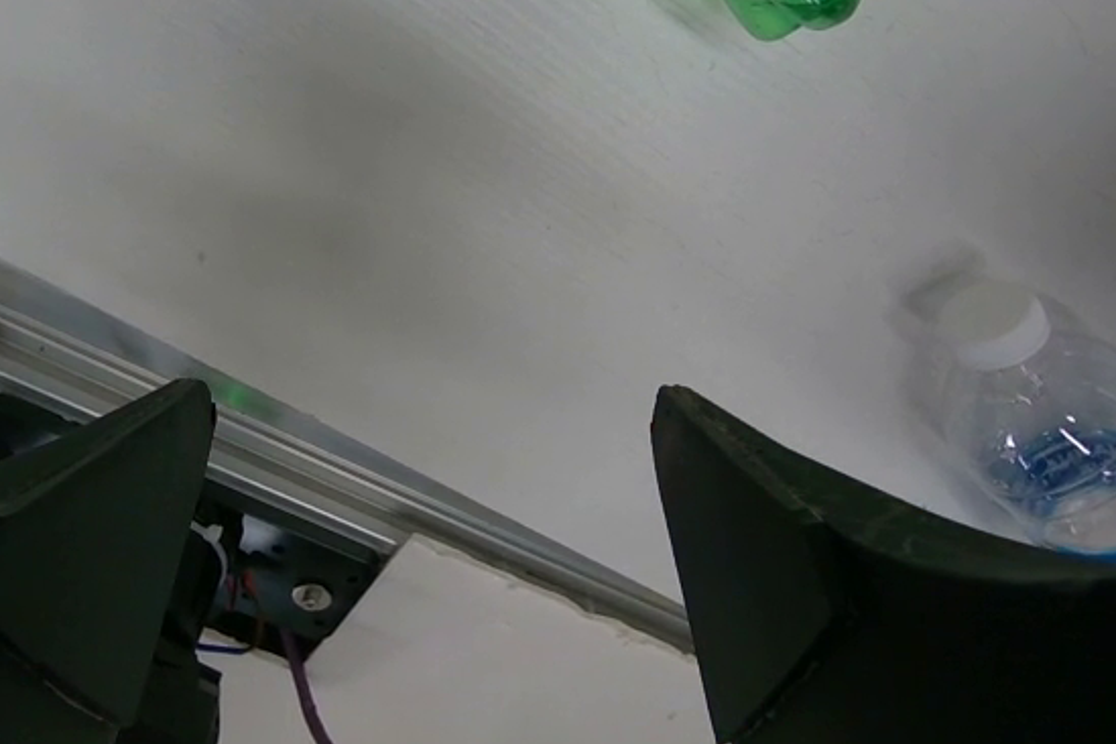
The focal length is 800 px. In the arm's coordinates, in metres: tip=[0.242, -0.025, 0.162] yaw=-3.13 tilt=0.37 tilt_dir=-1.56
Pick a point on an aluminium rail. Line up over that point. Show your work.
Aluminium rail: at (330, 456)
Going straight down, the gripper lands at: (445, 141)
Offset right in the picture: about -0.056 m
Offset up in the picture: about -0.151 m
Picture right, in the arm's axes = (cos(yaw), sin(yaw)) = (cos(-3.13), sin(-3.13)) = (-1.000, -0.012)
Picture up, in the arm's axes = (-sin(yaw), cos(yaw)) = (0.012, -1.000)
Move = offset right * picture right + offset up * picture up = -0.056 * (-1.000, -0.012) + (-0.151) * (0.012, -1.000) = (0.054, 0.152) m
Target = tip + move = (0.242, -0.025) + (0.054, 0.152) = (0.296, 0.127) m
Length of the move = sqrt(0.054^2 + 0.152^2) = 0.161 m
Lined up before moving (within 0.02 m)? 0.161 >= 0.02, so no
